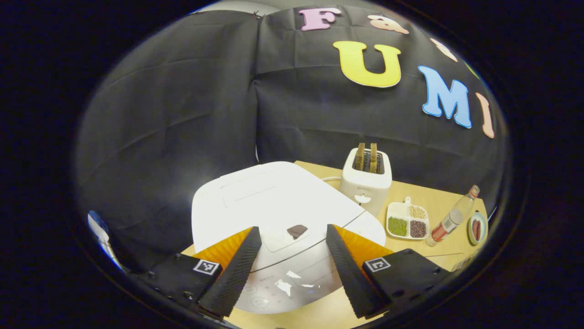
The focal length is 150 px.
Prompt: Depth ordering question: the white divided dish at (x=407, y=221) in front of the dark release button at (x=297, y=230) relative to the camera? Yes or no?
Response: No

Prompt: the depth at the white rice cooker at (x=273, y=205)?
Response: 22.1 centimeters

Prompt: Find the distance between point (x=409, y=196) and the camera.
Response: 44.5 centimeters

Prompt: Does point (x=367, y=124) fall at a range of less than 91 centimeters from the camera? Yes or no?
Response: Yes

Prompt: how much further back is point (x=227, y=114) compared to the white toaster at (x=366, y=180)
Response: 40.8 centimeters

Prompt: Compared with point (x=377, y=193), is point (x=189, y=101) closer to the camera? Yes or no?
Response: No

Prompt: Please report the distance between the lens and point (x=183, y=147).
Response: 57.8 centimeters

